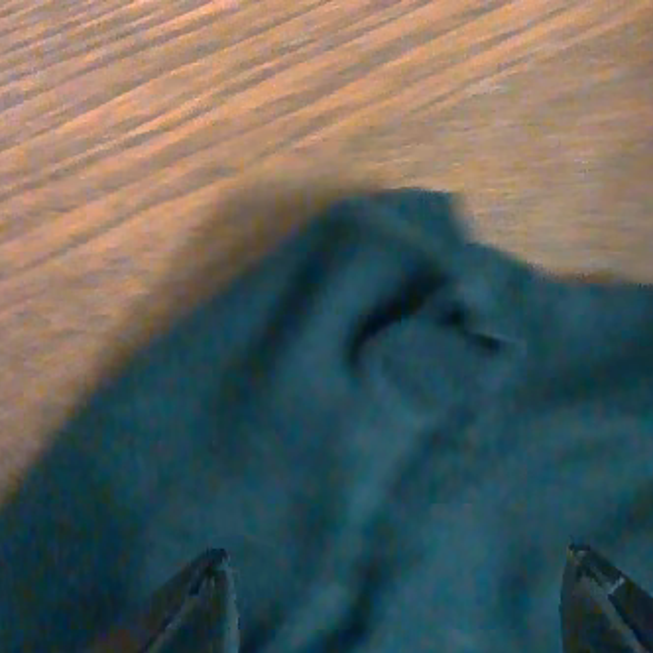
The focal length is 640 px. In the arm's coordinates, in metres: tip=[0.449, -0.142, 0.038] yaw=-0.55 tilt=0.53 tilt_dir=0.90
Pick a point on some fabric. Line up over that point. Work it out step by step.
Fabric: at (415, 414)
Spot straight below the gripper: (384, 524)
Gap right in the image: about 0.006 m
Gap up in the image: about 0.024 m
Image right, in the arm's axes = (cos(yaw), sin(yaw)) = (cos(-0.55), sin(-0.55)) = (0.853, -0.523)
Image up, in the arm's axes = (-sin(yaw), cos(yaw)) = (0.523, 0.853)
Move = gap right * image right + gap up * image up = 0.006 * (0.853, -0.523) + 0.024 * (0.523, 0.853) = (0.018, 0.017) m
Target = tip + move = (0.449, -0.142) + (0.018, 0.017) = (0.467, -0.125) m
Length of the move = sqrt(0.018^2 + 0.017^2) = 0.025 m
Lined up to begin with (within 0.02 m)? 0.025 >= 0.02, so no
